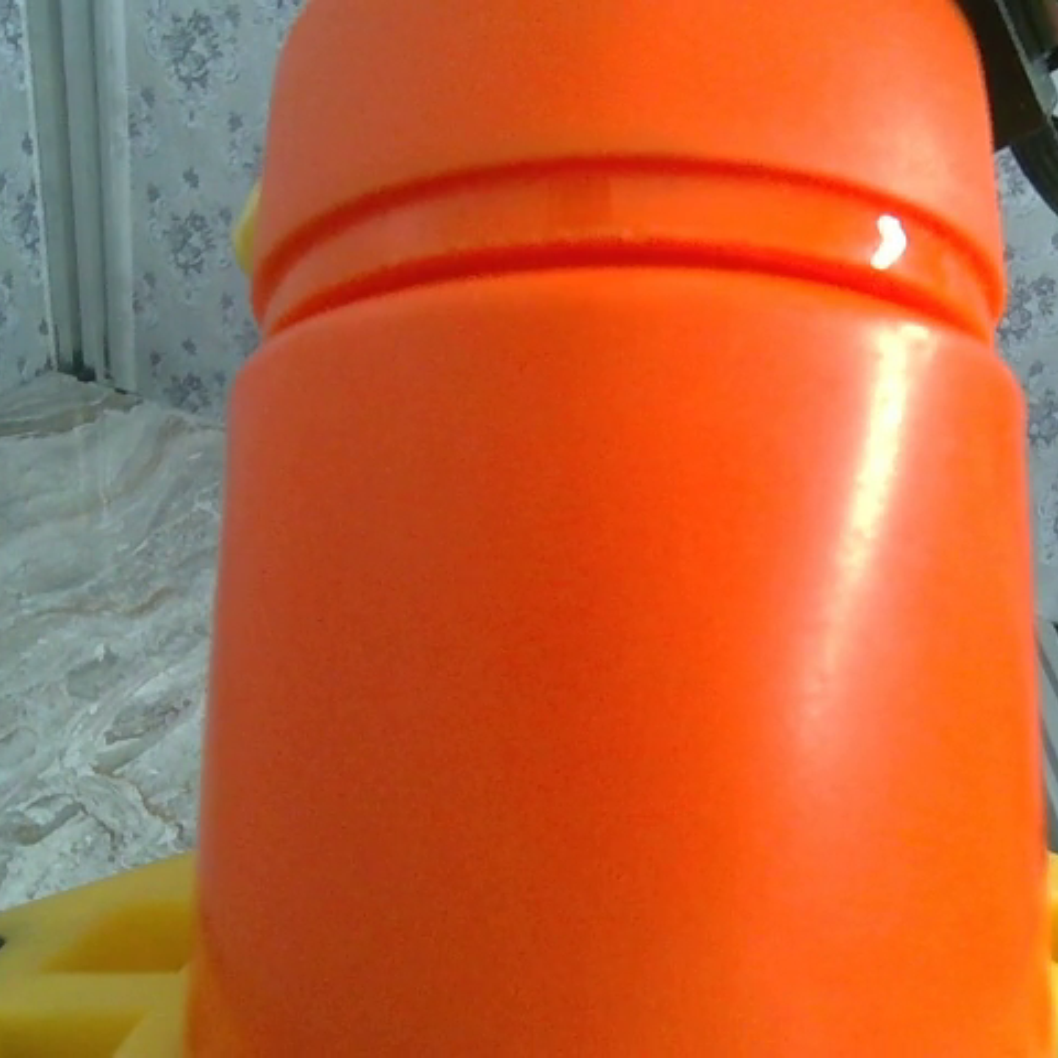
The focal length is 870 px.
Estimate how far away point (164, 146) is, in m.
0.600
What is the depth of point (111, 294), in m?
0.648
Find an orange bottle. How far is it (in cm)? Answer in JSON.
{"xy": [624, 732], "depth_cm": 4.5}
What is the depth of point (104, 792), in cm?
36.7
